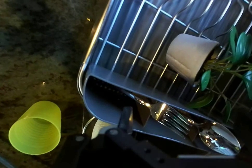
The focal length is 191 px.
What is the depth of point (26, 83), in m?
0.36
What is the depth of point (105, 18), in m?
0.24
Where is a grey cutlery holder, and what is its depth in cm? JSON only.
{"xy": [109, 78], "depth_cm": 25.9}
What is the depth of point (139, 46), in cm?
34.2
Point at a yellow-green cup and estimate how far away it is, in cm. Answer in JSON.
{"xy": [38, 127], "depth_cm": 36.9}
